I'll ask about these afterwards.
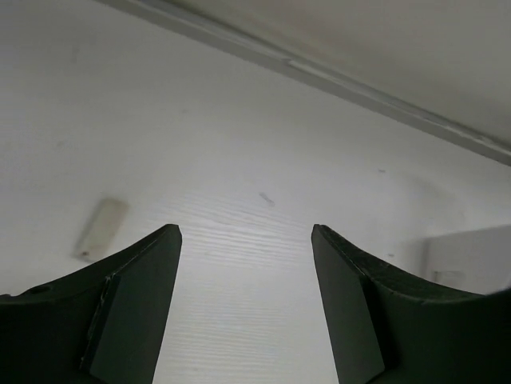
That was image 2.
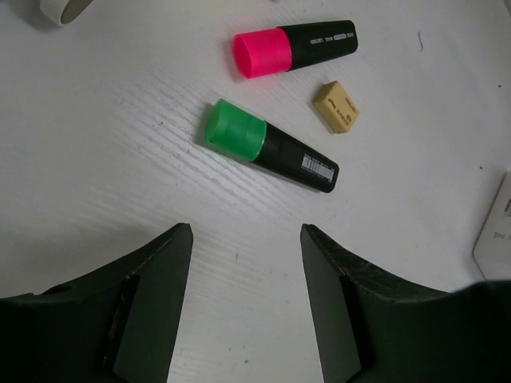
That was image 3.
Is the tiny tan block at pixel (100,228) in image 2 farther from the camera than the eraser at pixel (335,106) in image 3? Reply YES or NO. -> YES
